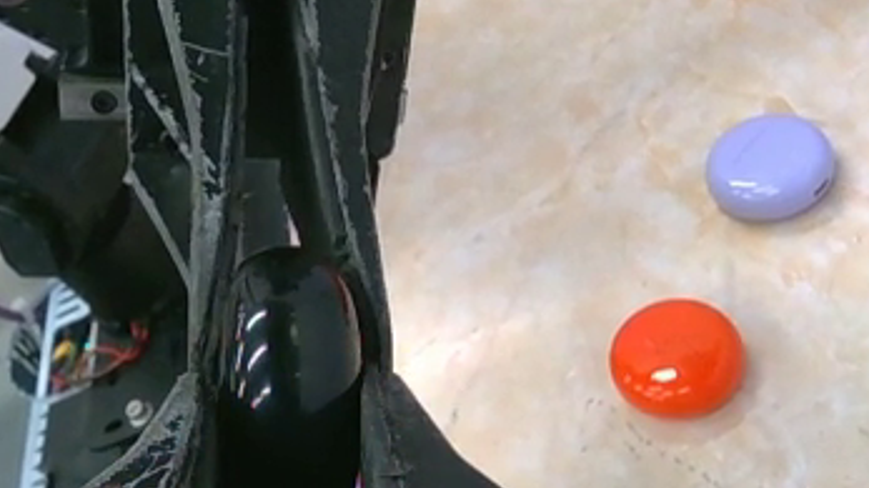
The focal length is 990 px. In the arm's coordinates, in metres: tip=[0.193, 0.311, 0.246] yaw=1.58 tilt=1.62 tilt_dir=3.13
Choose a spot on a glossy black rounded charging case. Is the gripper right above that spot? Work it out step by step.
Glossy black rounded charging case: at (289, 366)
Going straight down, the gripper lands at: (305, 394)
Offset right in the image ≈ 0.006 m
Offset up in the image ≈ -0.008 m, after correcting for the viewing angle (in raw pixels, the point is above the landing spot)
Image right, in the arm's axes = (cos(yaw), sin(yaw)) = (cos(1.58), sin(1.58)) = (-0.009, 1.000)
Image up, in the arm's axes = (-sin(yaw), cos(yaw)) = (-1.000, -0.009)
Move = offset right × image right + offset up × image up = 0.006 × (-0.009, 1.000) + (-0.008) × (-1.000, -0.009) = (0.008, 0.006) m
Goal = tip + move = (0.193, 0.311) + (0.008, 0.006) = (0.201, 0.317) m
Distance to move = √(0.008² + 0.006²) = 0.010 m
Lined up (within 0.02 m)? 0.010 < 0.02, so yes
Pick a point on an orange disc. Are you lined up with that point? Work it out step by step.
Orange disc: at (674, 356)
Going straight down, the gripper lands at: (305, 394)
Offset right in the image ≈ 0.047 m
Offset up in the image ≈ 0.136 m
Image right, in the arm's axes = (cos(yaw), sin(yaw)) = (cos(1.58), sin(1.58)) = (-0.009, 1.000)
Image up, in the arm's axes = (-sin(yaw), cos(yaw)) = (-1.000, -0.009)
Move = offset right × image right + offset up × image up = 0.047 × (-0.009, 1.000) + 0.136 × (-1.000, -0.009) = (-0.136, 0.046) m
Goal = tip + move = (0.193, 0.311) + (-0.136, 0.046) = (0.057, 0.357) m
Distance to move = √((-0.136)² + 0.046²) = 0.144 m
Lined up (within 0.02 m)? 0.144 ≥ 0.02, so no
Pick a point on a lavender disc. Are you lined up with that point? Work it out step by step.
Lavender disc: at (770, 166)
Going straight down, the gripper lands at: (305, 394)
Offset right in the image ≈ 0.105 m
Offset up in the image ≈ 0.211 m
Image right, in the arm's axes = (cos(yaw), sin(yaw)) = (cos(1.58), sin(1.58)) = (-0.009, 1.000)
Image up, in the arm's axes = (-sin(yaw), cos(yaw)) = (-1.000, -0.009)
Move = offset right × image right + offset up × image up = 0.105 × (-0.009, 1.000) + 0.211 × (-1.000, -0.009) = (-0.212, 0.103) m
Goal = tip + move = (0.193, 0.311) + (-0.212, 0.103) = (-0.019, 0.414) m
Distance to move = √((-0.212)² + 0.103²) = 0.236 m
Lined up (within 0.02 m)? 0.236 ≥ 0.02, so no
